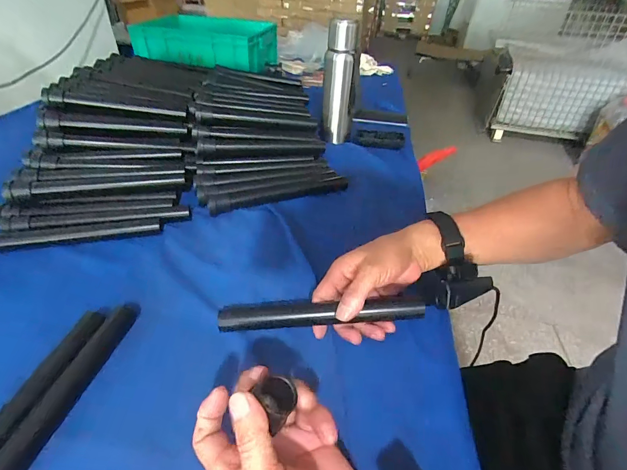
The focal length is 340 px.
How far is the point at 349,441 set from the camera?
307mm

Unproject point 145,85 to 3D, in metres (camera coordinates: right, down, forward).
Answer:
(-0.386, -0.342, 0.782)

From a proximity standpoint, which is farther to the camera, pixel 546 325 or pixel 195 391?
pixel 546 325

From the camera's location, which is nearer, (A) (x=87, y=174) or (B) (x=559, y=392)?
(B) (x=559, y=392)

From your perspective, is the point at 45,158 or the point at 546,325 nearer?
the point at 45,158

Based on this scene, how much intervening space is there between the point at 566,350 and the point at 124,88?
160.9cm

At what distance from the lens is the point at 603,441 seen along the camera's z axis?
0.270 metres

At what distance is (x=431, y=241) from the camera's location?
397 mm

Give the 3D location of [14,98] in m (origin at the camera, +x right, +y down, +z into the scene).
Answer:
(-0.882, -0.403, 1.008)

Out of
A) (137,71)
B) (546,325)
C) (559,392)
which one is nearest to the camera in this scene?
(559,392)

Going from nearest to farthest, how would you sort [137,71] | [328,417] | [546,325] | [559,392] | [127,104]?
[328,417] < [559,392] < [127,104] < [137,71] < [546,325]

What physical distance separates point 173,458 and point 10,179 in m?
0.496

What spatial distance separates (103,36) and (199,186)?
1.101 metres

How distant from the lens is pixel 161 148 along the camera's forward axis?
2.160ft

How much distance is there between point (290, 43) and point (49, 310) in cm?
138.9

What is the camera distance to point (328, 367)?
0.360m

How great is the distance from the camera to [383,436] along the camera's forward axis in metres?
0.314

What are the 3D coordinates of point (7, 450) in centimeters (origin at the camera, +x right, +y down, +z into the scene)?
(-24.3, 17.1, 27.1)

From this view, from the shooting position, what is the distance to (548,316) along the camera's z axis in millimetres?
1323

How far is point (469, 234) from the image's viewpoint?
0.400m

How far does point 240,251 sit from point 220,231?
60 millimetres

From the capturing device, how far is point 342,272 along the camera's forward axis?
381 millimetres

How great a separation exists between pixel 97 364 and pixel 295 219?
1.068ft
